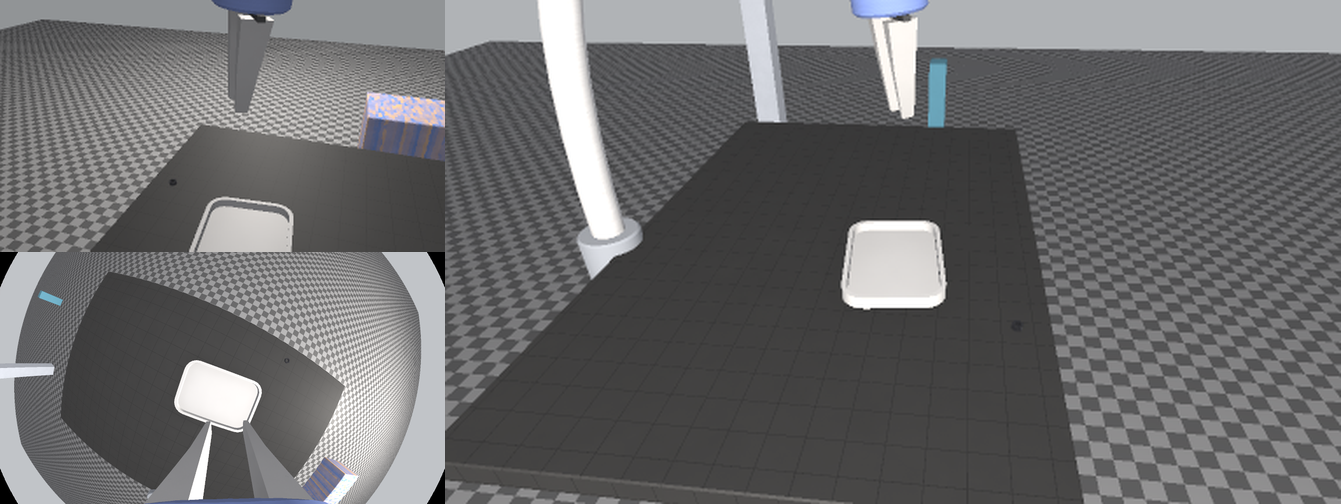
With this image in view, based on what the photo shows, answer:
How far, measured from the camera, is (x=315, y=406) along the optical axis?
385mm

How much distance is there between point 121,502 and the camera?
1.150m

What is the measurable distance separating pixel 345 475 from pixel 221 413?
4.819 feet

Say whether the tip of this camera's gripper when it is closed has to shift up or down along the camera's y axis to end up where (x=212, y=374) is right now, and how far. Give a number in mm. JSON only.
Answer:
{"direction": "up", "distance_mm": 60}

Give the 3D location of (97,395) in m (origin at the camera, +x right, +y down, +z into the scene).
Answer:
(-0.402, 0.058, 0.358)

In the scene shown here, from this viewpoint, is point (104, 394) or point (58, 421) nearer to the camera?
point (104, 394)

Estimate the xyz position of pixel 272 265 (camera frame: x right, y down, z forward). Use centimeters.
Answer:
(46.7, -104.9, 106.3)

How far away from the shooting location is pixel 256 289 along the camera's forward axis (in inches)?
42.26

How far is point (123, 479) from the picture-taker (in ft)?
3.703

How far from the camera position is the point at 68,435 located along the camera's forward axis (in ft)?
3.523

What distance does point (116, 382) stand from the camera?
0.359m

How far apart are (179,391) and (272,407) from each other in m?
0.242

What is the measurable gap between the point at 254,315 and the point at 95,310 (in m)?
1.043

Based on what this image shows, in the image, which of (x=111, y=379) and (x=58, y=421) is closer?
(x=111, y=379)

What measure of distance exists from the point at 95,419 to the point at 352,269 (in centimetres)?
283.1

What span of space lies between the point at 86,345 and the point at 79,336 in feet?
0.203

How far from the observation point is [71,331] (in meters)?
1.011

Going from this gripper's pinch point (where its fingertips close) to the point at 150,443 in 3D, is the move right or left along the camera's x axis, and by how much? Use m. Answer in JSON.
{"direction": "left", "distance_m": 0.214}

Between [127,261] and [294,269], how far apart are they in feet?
5.605

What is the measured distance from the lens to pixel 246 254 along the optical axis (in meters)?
1.048

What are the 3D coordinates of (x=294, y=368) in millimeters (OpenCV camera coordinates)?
(199, -27, 375)

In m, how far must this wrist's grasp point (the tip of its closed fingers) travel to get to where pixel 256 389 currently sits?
0.239

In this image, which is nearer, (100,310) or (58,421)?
(100,310)

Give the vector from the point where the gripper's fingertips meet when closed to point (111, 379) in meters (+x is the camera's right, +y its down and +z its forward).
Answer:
(-0.333, -0.046, 0.210)

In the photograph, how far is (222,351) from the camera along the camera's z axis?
366mm
